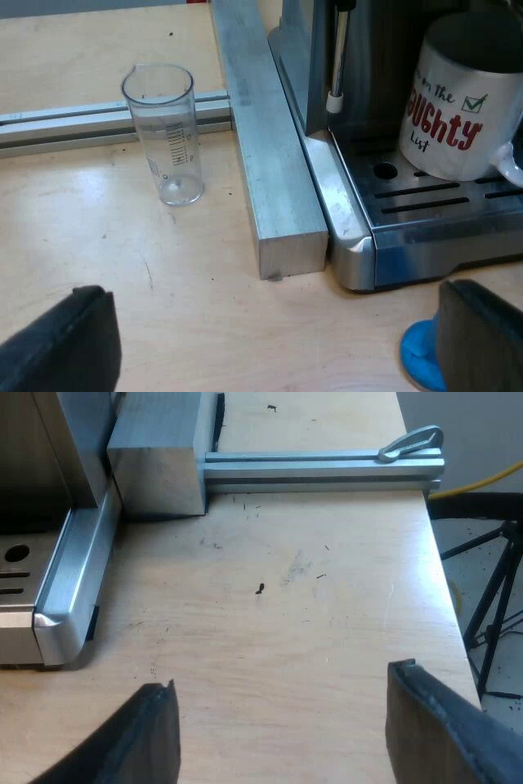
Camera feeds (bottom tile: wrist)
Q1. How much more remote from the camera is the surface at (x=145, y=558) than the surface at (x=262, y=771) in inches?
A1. Roughly 5.0 inches.

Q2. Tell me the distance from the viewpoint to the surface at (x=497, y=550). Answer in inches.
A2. Roughly 59.9 inches.

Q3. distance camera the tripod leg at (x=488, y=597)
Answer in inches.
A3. Roughly 41.3 inches.

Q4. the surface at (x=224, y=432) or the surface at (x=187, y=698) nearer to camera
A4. The surface at (x=187, y=698).

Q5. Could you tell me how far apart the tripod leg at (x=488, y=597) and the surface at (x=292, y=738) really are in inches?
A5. Roughly 32.8 inches.

